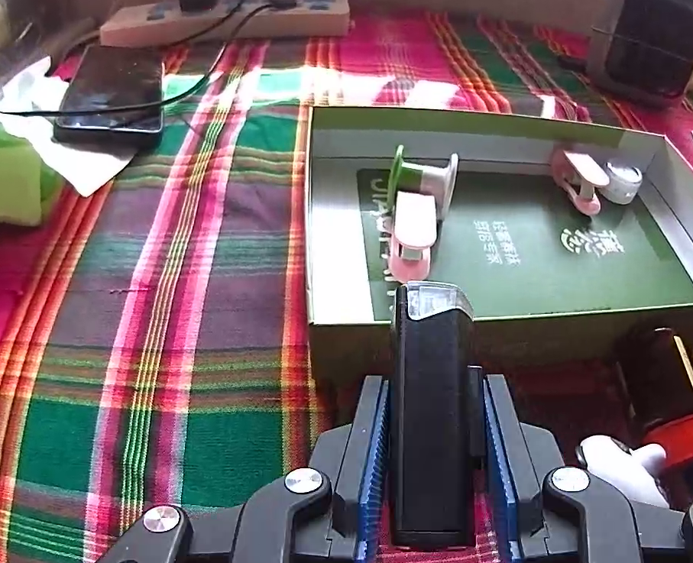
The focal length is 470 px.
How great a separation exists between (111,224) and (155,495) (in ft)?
0.488

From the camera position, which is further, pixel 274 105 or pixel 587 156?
pixel 274 105

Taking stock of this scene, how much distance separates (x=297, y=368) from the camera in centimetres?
18.3

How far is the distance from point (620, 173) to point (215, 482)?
10.97 inches

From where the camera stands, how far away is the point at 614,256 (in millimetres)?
231

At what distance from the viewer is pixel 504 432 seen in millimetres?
89

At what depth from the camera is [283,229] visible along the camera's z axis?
235mm

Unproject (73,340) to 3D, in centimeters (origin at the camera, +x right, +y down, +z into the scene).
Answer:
(-12.5, 2.7, 18.7)

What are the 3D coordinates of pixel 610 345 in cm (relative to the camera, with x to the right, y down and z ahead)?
(11.2, 2.9, 17.9)

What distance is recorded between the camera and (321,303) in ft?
0.665

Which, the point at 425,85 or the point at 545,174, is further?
the point at 425,85

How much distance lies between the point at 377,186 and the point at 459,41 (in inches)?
11.17

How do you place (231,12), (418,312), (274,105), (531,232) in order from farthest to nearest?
1. (231,12)
2. (274,105)
3. (531,232)
4. (418,312)

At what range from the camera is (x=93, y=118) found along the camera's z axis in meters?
0.257

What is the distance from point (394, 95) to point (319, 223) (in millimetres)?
154

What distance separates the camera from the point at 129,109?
0.274m

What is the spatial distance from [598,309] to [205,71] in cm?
34.3

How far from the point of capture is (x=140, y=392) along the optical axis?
0.571 feet

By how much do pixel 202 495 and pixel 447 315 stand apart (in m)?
0.108

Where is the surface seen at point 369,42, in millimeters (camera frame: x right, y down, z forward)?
(15, -228, 411)

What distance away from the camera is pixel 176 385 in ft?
0.582

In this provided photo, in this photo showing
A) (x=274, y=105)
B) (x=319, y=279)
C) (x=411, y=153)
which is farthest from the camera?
(x=274, y=105)

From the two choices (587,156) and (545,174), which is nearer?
(587,156)
